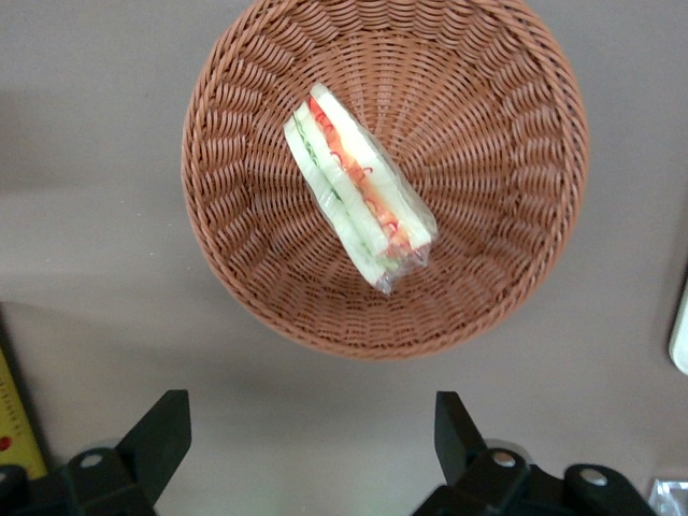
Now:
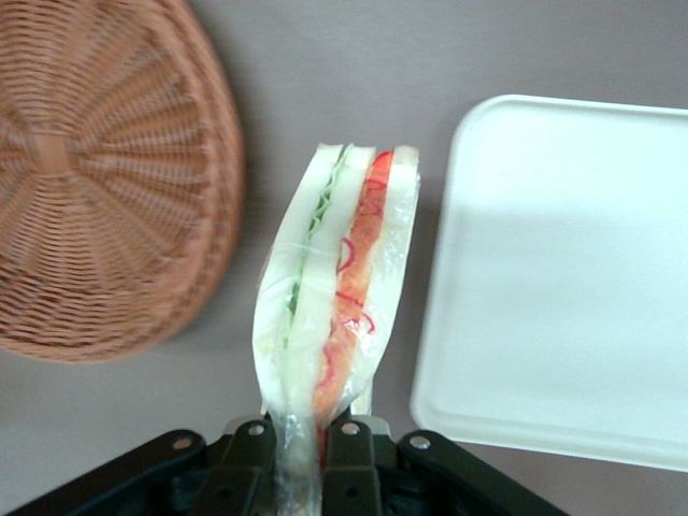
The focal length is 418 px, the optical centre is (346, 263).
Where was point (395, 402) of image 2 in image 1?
[647, 352]
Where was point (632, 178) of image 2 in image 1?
out of view
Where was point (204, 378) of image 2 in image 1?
[476, 357]
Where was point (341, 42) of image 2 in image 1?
[632, 50]
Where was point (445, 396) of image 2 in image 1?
out of view
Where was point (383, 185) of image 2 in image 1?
out of view
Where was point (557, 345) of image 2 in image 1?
out of view
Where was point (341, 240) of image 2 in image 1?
out of view
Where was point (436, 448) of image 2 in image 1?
on the gripper
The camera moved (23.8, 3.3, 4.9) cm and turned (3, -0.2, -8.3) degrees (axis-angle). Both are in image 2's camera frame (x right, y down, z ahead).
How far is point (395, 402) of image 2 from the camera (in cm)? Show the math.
Match in image 1: (647, 352)
Lens distortion: small
Corrected for the turn = (647, 352) rotated by (-3, 0.2, 8.3) degrees = (636, 419)
Parallax in x = 636 − 395 = 241 px
Pixels from centre = 636 − 346 = 290 px
Depth = (focal length × move right − pixels from centre × move ahead) / parallax = (418 × 23.8 − 290 × 4.9) / 241 = (9948.4 − 1421) / 241 = 8527.4 / 241 = 35.4 cm
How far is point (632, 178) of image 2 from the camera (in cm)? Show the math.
Match in image 1: out of view, so can't triangulate
Depth ≈ 27.7 cm
